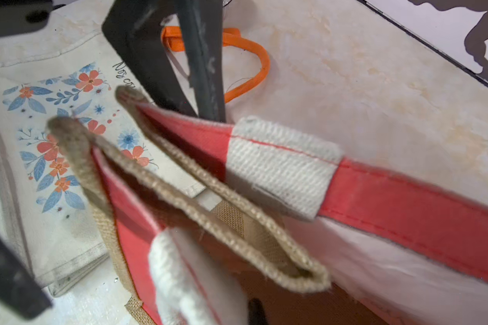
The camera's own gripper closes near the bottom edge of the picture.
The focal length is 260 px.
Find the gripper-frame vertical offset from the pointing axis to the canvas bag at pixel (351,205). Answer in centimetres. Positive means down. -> -3.3
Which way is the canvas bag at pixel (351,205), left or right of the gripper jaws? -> right
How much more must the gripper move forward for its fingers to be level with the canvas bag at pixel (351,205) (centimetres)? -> 1.9
